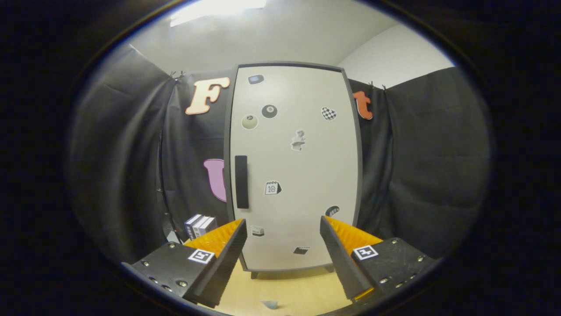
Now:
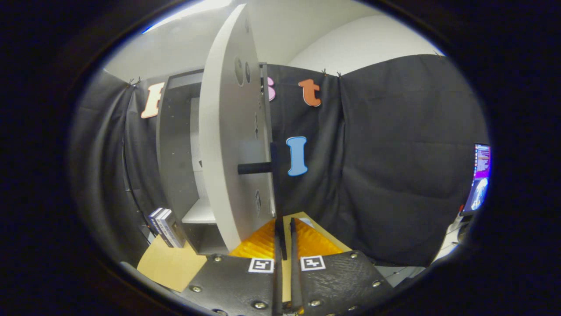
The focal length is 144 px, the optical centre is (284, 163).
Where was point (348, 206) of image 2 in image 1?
[390, 221]
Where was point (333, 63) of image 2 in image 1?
[376, 75]
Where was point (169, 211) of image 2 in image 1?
[210, 219]
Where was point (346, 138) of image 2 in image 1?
[394, 153]
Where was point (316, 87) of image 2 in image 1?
[367, 100]
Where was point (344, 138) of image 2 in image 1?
[392, 152]
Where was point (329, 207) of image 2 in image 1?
[372, 222]
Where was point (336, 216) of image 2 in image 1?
[377, 231]
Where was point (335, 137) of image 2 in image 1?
[385, 151]
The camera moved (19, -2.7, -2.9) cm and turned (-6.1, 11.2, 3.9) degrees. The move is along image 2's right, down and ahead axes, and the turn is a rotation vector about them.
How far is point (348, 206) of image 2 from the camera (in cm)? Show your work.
In image 1: (390, 221)
Lens distortion: too large to triangulate
Estimated depth ≈ 117.8 cm
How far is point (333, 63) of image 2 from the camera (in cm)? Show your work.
In image 1: (376, 75)
Lens distortion: too large to triangulate
Estimated depth ≈ 106.3 cm
